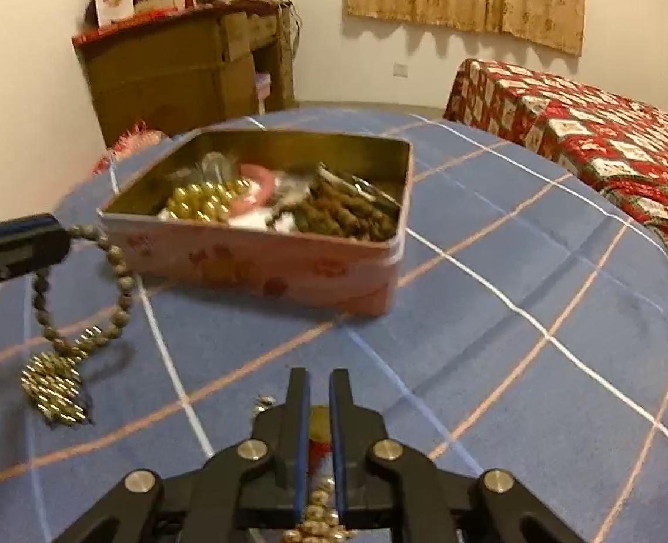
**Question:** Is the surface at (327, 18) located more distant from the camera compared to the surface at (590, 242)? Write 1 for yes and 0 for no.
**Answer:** 1

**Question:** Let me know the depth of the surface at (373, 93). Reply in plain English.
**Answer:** It's about 84.4 inches away.

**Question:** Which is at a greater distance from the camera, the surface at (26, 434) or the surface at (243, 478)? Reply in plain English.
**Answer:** The surface at (26, 434) lies farther out.

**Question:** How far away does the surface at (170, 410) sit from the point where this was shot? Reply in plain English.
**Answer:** 6.0 inches from the camera.

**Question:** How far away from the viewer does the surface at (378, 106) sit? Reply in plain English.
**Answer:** Approximately 85.7 inches.

